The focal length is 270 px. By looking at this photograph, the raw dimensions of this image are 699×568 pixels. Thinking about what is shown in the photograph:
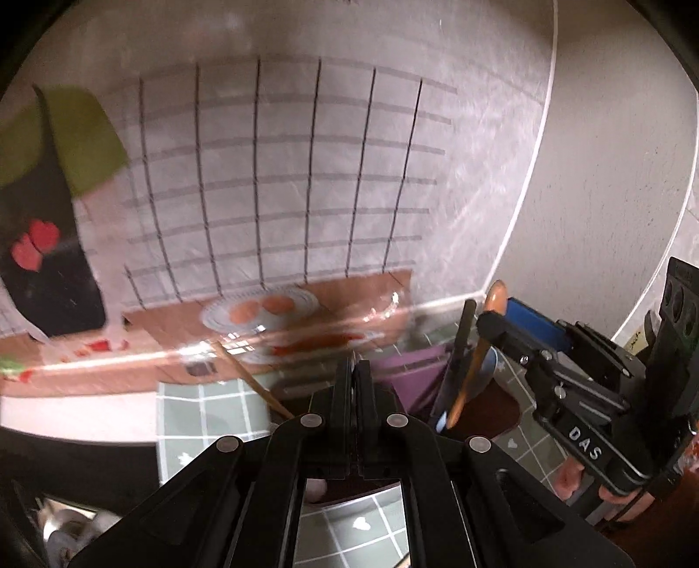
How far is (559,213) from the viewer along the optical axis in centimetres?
22.8

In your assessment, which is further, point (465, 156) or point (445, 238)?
point (445, 238)

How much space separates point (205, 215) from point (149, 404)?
0.233m

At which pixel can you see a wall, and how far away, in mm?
[305,174], 182 mm

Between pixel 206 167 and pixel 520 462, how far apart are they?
41.9cm

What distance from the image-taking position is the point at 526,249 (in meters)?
0.287

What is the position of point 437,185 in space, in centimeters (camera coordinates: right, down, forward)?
(8.1, -10.2, 22.7)

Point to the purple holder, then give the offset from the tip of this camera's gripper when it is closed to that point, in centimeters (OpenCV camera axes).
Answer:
[410,371], offset (4.7, 2.5, 7.2)

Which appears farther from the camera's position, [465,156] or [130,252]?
[465,156]

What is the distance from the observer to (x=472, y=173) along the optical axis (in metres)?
0.230

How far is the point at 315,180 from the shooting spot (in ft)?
0.615

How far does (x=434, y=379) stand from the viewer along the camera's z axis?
21.5 cm

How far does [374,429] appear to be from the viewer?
0.246 feet

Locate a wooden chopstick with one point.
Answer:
[251,382]

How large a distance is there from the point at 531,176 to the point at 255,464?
0.369 meters

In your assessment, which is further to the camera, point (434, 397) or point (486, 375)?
point (434, 397)

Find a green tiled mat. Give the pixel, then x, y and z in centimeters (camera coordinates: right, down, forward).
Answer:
(205, 410), at (-15.7, 12.5, 24.1)

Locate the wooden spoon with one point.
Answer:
(475, 362)

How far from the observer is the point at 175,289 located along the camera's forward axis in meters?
0.198

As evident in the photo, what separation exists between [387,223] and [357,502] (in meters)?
0.263

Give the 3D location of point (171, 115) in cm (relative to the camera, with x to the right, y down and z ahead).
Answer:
(-11.6, -11.6, 11.4)

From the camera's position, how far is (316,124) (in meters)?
0.158
